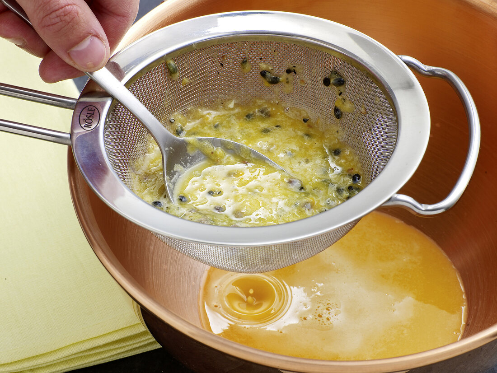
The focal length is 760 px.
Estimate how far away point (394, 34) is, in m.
0.41
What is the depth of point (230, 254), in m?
0.34
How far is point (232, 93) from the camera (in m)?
0.40
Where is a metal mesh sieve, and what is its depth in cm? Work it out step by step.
Pixel: (239, 86)
Edges: (106, 122), (396, 124)
Size in pixels = √((396 − 106)² + (124 − 122)²) = 290 px
Real size ≈ 14.4 cm
Depth = focal length × real size / size in pixels = 760 × 14.4 / 290 = 37.7 cm
